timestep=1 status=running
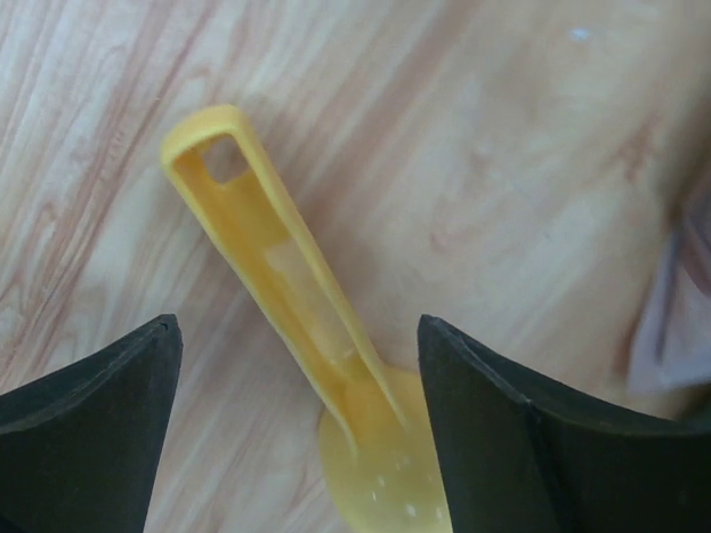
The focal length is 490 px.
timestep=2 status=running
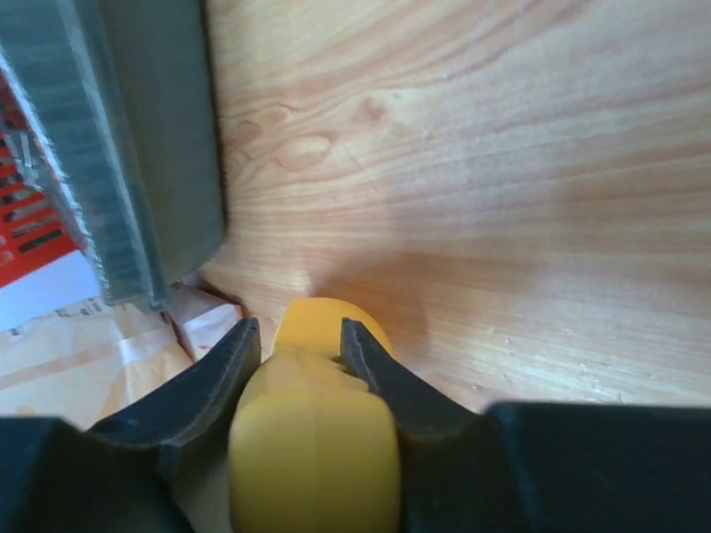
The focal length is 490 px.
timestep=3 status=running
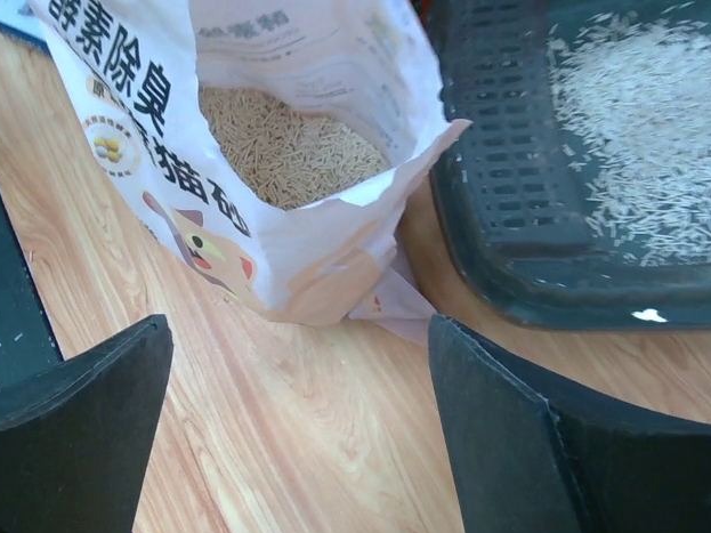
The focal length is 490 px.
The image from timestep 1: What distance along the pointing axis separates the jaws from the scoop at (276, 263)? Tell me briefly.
Roughly 0.021 meters ahead of the tips.

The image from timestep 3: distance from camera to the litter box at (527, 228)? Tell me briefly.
Estimated at 0.265 meters.

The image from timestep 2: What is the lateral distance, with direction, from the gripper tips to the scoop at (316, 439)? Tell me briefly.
Best guess: 0.009 meters right.

